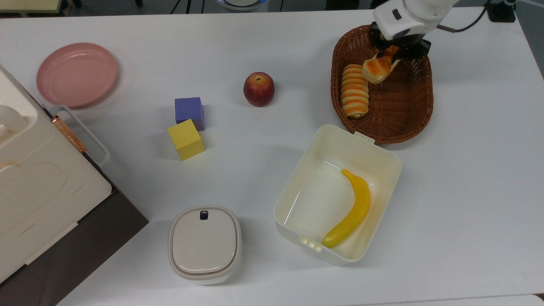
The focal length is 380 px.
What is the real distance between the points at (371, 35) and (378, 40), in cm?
3.8
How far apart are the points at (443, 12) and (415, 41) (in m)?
0.103
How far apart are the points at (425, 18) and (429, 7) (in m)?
0.028
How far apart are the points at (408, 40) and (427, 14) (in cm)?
9.4
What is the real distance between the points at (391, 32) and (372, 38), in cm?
14.4
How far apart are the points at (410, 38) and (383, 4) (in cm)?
9.4
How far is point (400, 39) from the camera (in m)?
0.758
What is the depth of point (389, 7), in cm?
69.0
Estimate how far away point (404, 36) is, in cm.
74.4
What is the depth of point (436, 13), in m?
0.654
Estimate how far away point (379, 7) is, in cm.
69.5
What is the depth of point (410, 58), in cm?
84.5
